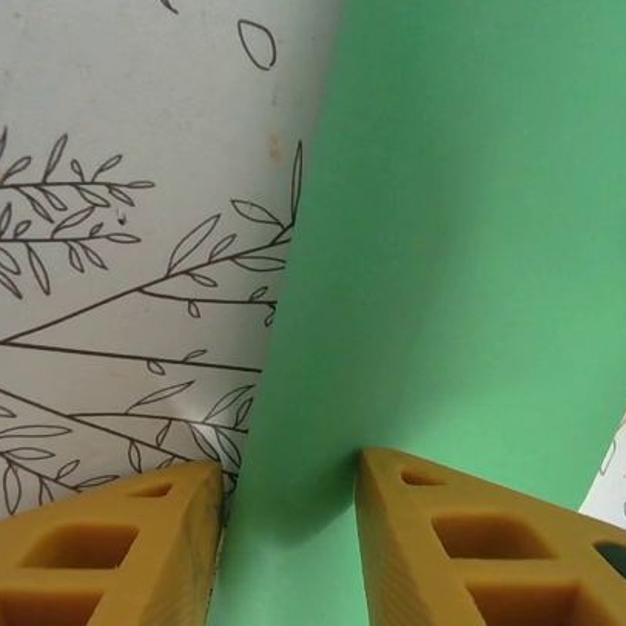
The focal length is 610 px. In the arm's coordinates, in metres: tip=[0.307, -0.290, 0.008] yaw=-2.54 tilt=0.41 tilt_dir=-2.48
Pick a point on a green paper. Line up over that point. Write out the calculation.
Green paper: pixel (549, 97)
Spot straight below the gripper: (283, 482)
Offset right in the picture: about 0.040 m
Offset up in the picture: about 0.055 m
Picture right, in the arm's axes = (cos(yaw), sin(yaw)) = (cos(-2.54), sin(-2.54)) = (-0.824, -0.566)
Picture up, in the arm's axes = (-sin(yaw), cos(yaw)) = (0.566, -0.824)
Move = offset right * picture right + offset up * picture up = 0.040 * (-0.824, -0.566) + 0.055 * (0.566, -0.824) = (-0.002, -0.068) m
New position = tip + move = (0.307, -0.290) + (-0.002, -0.068) = (0.305, -0.358) m
Distance to move = sqrt((-0.002)^2 + (-0.068)^2) = 0.068 m
Lined up already (within 0.02 m)? 0.068 >= 0.02, so no
